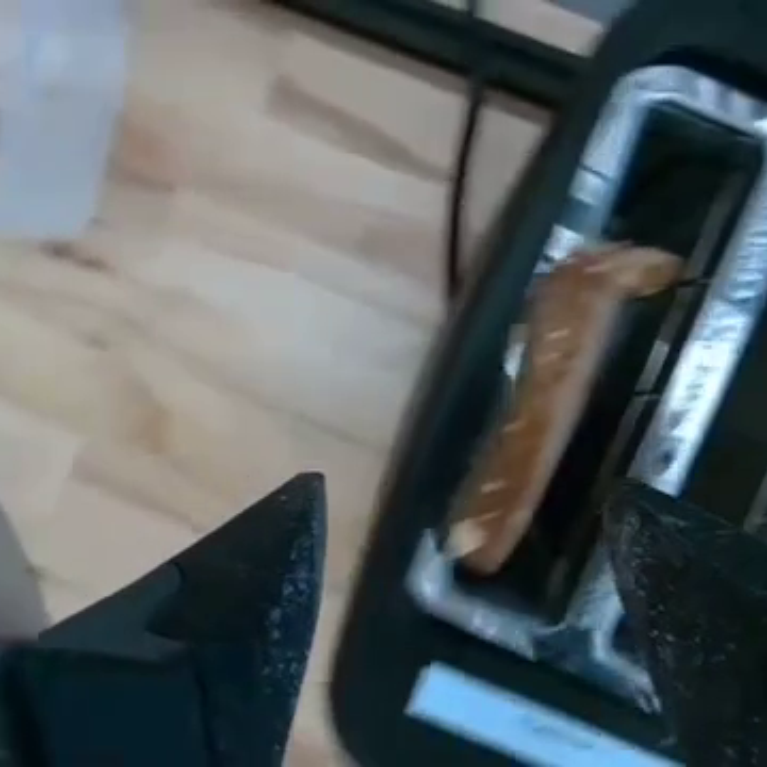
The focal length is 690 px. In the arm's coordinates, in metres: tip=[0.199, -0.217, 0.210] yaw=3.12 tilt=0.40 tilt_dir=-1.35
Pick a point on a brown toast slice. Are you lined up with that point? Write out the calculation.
Brown toast slice: pixel (552, 410)
Going straight down, the gripper lands at: (472, 469)
Gap right in the picture: about 0.021 m
Gap up in the picture: about 0.015 m
Picture right, in the arm's axes = (cos(yaw), sin(yaw)) = (cos(3.12), sin(3.12)) = (-1.000, 0.022)
Picture up, in the arm's axes = (-sin(yaw), cos(yaw)) = (-0.022, -1.000)
Move = gap right * picture right + gap up * picture up = 0.021 * (-1.000, 0.022) + 0.015 * (-0.022, -1.000) = (-0.021, -0.015) m
Goal = tip + move = (0.199, -0.217) + (-0.021, -0.015) = (0.178, -0.232) m
Length of the move = sqrt((-0.021)^2 + (-0.015)^2) = 0.026 m
Lined up (within 0.02 m)? 0.026 >= 0.02, so no
